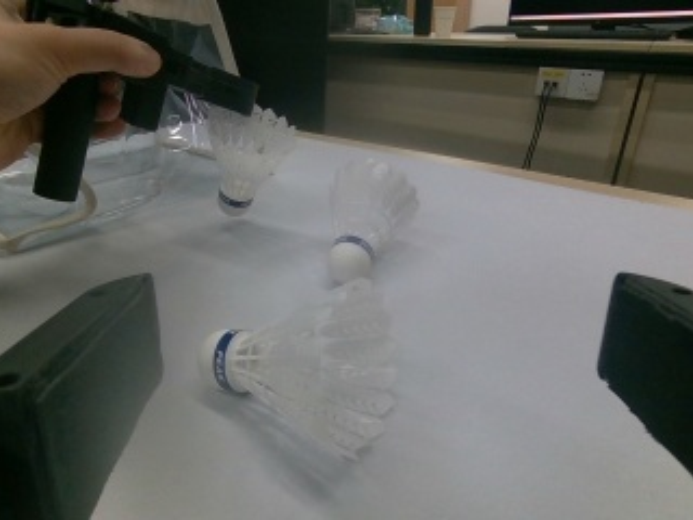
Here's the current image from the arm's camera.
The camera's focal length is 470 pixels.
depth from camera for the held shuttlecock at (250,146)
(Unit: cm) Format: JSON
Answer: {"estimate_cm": 32.9}
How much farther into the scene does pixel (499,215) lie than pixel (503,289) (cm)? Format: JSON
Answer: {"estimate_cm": 10.1}
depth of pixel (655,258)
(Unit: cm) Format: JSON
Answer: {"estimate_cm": 31.3}
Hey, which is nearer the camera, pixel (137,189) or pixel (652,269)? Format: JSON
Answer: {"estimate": "pixel (652,269)"}
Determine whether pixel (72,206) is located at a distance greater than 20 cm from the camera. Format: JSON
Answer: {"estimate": true}
